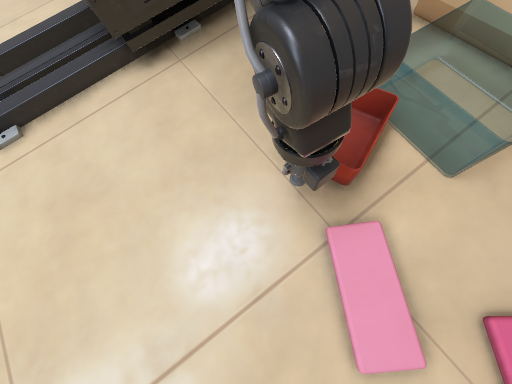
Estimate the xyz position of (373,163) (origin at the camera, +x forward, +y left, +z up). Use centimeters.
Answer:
(36.5, -19.6, 4.8)

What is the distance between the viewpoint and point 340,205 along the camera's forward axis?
1.138 ft

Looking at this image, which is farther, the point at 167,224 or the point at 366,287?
the point at 167,224

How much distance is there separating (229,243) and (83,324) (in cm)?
24.6

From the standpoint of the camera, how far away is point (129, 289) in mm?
337

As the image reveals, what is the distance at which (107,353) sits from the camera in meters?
0.310

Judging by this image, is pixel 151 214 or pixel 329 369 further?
pixel 151 214

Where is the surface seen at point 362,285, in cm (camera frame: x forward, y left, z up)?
(29.1, -14.2, -12.4)

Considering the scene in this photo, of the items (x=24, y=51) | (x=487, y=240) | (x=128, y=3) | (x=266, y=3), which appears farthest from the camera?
(x=24, y=51)

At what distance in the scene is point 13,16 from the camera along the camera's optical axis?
642mm

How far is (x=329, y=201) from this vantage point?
0.351 m

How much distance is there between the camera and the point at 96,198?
1.309 feet

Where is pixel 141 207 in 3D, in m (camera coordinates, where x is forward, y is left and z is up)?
(0.383, 0.201, -0.027)

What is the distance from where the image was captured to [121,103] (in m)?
0.474

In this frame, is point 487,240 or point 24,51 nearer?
point 487,240

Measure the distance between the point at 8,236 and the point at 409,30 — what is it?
24.21 inches

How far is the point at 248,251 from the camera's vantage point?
1.107 ft

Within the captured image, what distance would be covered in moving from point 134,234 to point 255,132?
0.277m

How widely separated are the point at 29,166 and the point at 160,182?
0.290m

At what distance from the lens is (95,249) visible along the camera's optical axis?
14.39 inches

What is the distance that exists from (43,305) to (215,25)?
65.4cm

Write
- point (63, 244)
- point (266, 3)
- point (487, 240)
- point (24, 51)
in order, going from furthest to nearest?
point (24, 51), point (63, 244), point (487, 240), point (266, 3)

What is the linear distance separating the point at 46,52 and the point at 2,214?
15.45 inches
